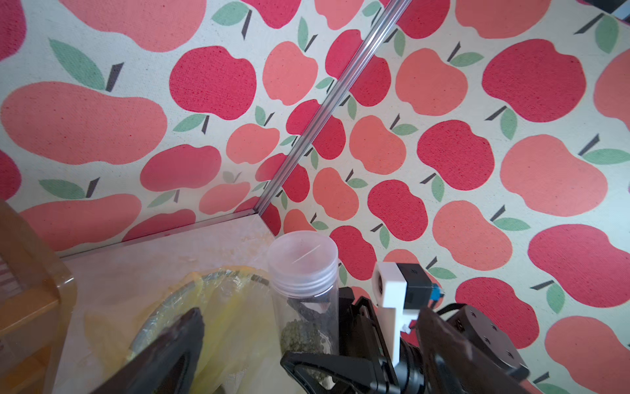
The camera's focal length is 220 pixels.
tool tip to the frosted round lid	8 centimetres.
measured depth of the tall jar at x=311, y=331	18 centimetres.
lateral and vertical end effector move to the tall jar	Right 0 centimetres; down 9 centimetres.
